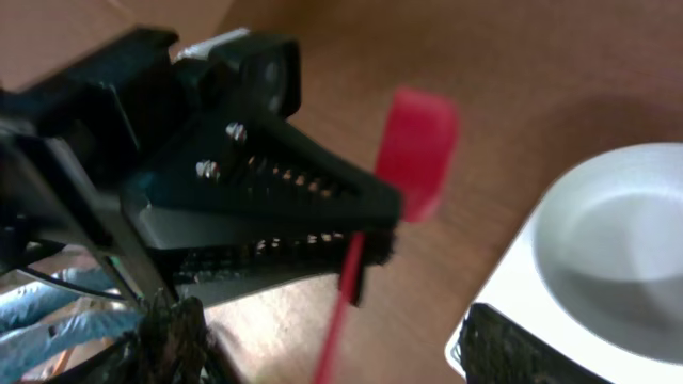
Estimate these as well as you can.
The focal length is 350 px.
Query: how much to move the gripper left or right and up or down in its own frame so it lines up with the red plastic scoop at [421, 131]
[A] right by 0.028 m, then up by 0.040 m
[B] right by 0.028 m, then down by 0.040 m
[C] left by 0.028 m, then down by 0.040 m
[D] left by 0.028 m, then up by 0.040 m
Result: [A] right by 0.028 m, then up by 0.040 m
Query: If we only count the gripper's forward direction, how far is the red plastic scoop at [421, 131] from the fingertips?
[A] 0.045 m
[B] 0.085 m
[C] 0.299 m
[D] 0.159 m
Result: [A] 0.045 m
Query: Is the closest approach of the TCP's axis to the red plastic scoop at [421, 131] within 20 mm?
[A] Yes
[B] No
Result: [B] No
